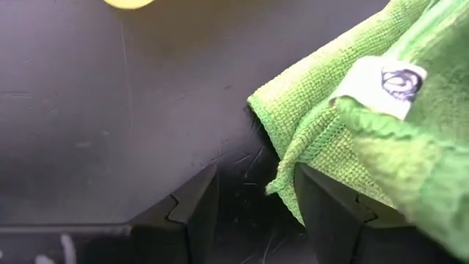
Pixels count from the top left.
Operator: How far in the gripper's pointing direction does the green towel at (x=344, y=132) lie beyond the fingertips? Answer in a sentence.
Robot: The gripper's remaining advance to be level with the green towel at (x=344, y=132) is 11 mm.
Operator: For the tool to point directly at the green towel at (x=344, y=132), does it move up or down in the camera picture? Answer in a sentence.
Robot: For the fingers to point right at the green towel at (x=344, y=132), the wrist-cam view says move up.
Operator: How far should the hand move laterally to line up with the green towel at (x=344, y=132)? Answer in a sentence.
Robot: Compared with the fingertips, the green towel at (x=344, y=132) sits off to the side by 42 mm to the right.
